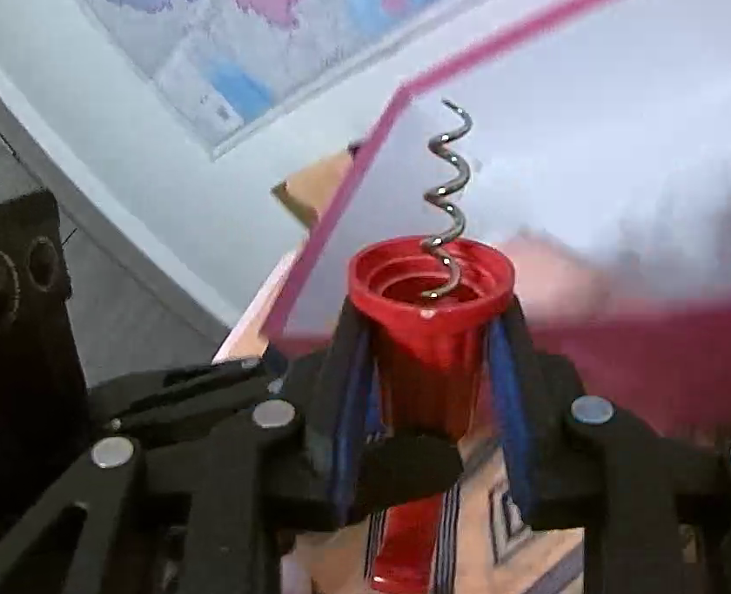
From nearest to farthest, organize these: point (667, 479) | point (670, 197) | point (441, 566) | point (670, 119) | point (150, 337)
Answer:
1. point (667, 479)
2. point (441, 566)
3. point (670, 197)
4. point (670, 119)
5. point (150, 337)

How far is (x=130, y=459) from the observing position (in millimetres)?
75

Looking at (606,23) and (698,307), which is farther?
(606,23)

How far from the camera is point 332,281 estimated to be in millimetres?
368

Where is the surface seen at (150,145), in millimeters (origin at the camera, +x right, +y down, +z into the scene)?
(-423, -273, 956)

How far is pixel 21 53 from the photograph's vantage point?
0.99 metres

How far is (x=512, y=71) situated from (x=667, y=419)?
0.27 m

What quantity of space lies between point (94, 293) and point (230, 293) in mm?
399

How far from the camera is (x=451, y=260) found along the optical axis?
0.12 meters

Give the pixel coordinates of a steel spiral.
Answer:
[448,187]

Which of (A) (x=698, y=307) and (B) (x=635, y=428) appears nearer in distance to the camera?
(B) (x=635, y=428)

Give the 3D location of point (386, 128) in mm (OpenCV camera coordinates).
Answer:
(16, -132, 409)

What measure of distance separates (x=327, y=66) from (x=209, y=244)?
2.611ft

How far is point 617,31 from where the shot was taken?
287 millimetres

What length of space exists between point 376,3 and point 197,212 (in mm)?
784

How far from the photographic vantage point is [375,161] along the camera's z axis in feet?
1.31

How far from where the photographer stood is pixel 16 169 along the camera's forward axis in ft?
4.08

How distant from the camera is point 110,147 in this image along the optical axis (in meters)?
1.11
